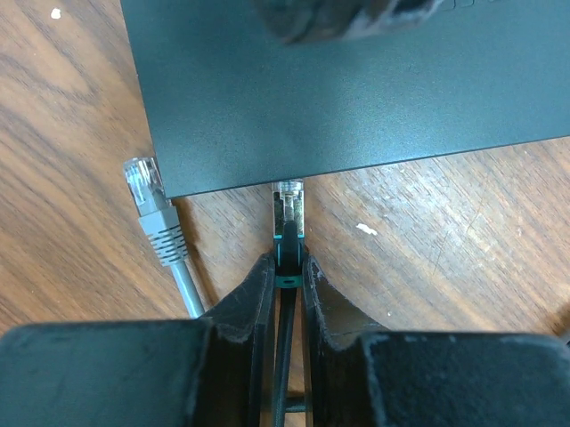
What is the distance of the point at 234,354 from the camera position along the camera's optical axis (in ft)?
0.150

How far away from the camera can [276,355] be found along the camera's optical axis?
5.67 inches

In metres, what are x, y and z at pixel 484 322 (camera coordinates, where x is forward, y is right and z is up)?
(0.154, 0.085, -0.046)

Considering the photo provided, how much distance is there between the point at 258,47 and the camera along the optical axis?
110 millimetres

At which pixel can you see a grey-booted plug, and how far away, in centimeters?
(156, 219), 13.9 centimeters

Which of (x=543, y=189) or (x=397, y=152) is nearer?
(x=397, y=152)

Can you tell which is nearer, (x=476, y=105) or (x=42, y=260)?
(x=476, y=105)

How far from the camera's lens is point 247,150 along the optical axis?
11.8cm

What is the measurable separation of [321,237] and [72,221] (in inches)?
4.32

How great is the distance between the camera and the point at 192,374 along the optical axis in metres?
0.035

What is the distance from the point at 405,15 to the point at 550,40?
0.148 feet

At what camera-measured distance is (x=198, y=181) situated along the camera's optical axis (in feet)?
0.400

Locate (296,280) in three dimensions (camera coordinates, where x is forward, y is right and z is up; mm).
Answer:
(136, 2, -24)

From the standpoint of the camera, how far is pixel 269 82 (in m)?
0.113

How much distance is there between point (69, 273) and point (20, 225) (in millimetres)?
30

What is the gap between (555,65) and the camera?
10.8cm

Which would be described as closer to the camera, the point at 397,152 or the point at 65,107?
the point at 397,152
